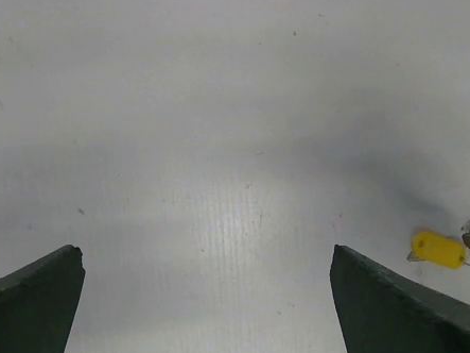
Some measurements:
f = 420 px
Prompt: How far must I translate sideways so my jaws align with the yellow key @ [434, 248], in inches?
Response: right by 7.1 inches

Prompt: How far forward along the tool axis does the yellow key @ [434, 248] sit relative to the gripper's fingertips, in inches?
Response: 4.1 inches

